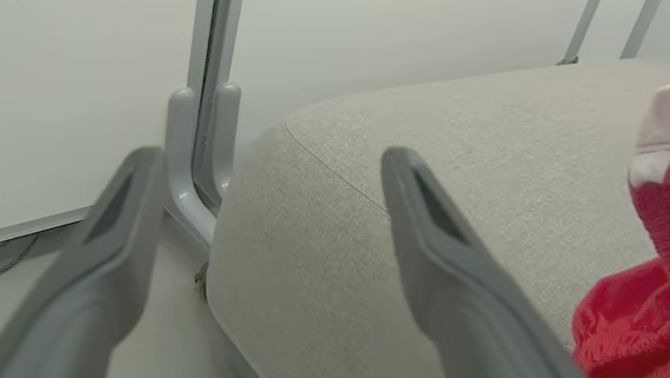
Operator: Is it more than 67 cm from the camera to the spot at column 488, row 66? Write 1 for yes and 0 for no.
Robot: 1
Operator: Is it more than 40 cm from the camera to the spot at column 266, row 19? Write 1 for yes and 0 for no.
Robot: 1
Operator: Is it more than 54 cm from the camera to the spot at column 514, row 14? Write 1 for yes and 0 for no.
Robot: 1
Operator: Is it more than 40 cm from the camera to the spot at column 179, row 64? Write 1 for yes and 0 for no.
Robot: 1
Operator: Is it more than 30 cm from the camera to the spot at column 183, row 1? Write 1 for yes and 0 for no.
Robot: 1
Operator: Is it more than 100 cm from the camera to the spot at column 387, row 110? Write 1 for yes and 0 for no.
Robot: 0
